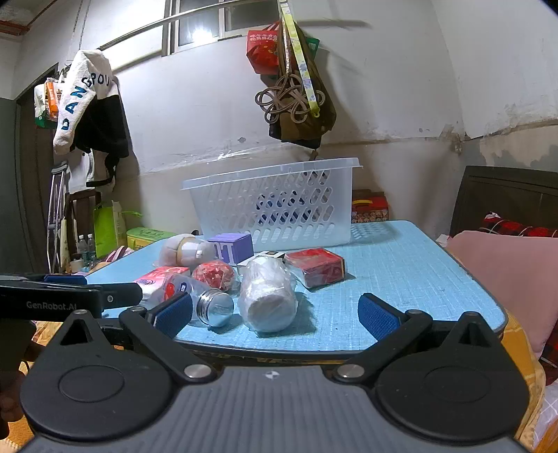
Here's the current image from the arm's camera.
### I need the actual distance from the surface at <363, 36> to the surface at <403, 394>, not the on-screen one. (in centimeters)
152

### how far away is the surface at <363, 36> from the camera in this shot
(in centimeters)
106

### depth of the surface at <257, 155>
(in centimeters)
125

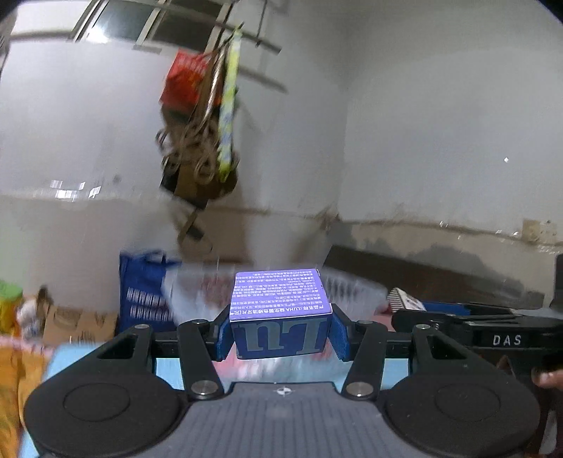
### I need the actual distance from the surface at <168, 265> to the surface at <478, 107>, not the on-screen one. (in centimeters)
156

### how far away is the surface at <302, 34> from the camera in this shot
(in centimeters)
121

### depth of the surface at <478, 107>
(in centimeters)
84

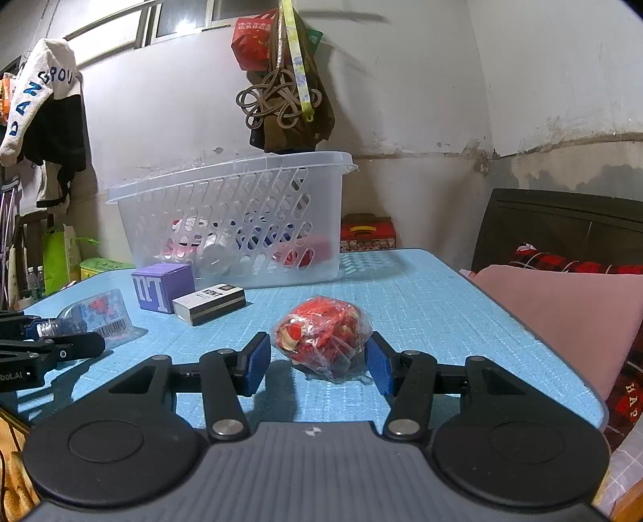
### I need the actual distance from the surface at <391, 304> to the surface at <92, 227>, not the on-screen one. (in centimeters)
142

### how far away is the surface at <432, 62> from the camera in this shot
(in centimeters)
104

### depth of the surface at <391, 304>
(in centimeters)
24

